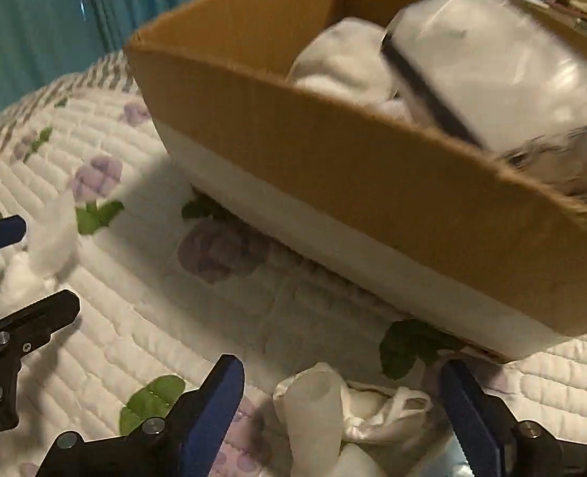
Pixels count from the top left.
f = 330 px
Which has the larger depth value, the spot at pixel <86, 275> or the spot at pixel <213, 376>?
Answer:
The spot at pixel <86, 275>
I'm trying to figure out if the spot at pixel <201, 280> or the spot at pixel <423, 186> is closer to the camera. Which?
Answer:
The spot at pixel <423, 186>
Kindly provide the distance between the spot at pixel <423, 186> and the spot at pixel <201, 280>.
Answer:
124 millimetres
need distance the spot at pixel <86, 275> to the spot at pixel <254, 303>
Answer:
106 millimetres
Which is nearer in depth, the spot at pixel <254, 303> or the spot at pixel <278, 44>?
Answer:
The spot at pixel <254, 303>
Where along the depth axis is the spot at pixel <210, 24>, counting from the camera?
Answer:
140 millimetres
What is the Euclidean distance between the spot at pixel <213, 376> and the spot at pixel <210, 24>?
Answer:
162 millimetres
